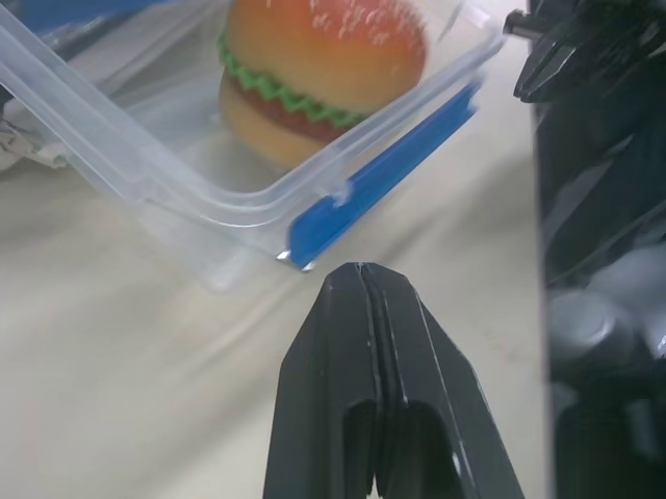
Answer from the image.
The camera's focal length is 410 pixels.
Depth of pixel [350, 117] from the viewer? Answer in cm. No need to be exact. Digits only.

18

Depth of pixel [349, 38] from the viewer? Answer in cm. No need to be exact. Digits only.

16

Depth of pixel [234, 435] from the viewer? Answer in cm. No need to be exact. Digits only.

15

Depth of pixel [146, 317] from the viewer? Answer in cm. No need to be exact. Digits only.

17

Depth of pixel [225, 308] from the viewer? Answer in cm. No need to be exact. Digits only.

17

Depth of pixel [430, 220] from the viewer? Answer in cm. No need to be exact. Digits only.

23

